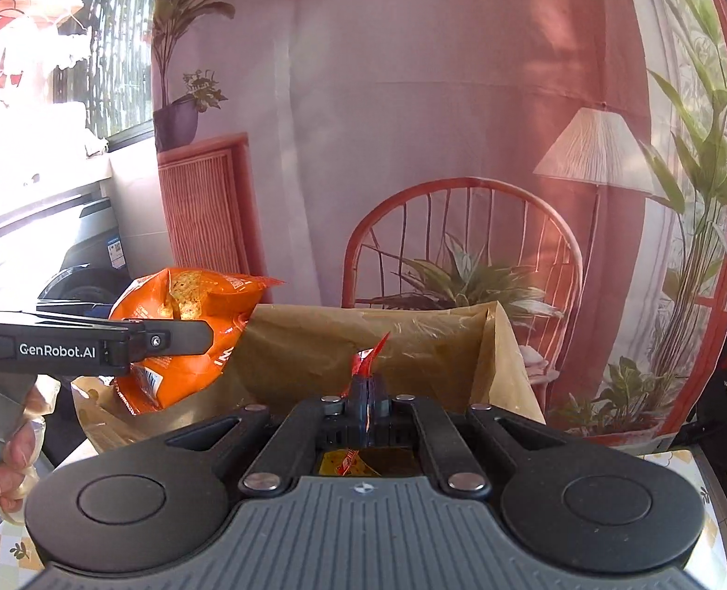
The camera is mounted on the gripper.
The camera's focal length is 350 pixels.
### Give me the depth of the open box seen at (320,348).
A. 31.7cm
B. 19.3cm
A

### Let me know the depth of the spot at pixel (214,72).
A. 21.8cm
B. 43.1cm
B

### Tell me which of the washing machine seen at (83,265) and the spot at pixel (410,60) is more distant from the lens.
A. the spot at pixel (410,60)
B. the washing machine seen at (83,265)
B

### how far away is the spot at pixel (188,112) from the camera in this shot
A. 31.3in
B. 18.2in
B

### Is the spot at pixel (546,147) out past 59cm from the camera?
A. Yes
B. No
B

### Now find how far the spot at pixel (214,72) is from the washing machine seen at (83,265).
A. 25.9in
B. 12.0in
A

